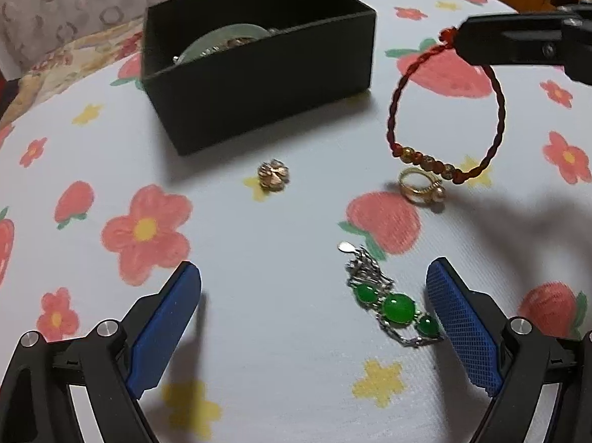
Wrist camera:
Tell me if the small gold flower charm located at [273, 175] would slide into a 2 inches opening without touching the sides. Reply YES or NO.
YES

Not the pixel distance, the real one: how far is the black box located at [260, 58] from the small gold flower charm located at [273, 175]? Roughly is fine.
~2 inches

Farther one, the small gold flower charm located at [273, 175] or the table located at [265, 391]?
the small gold flower charm

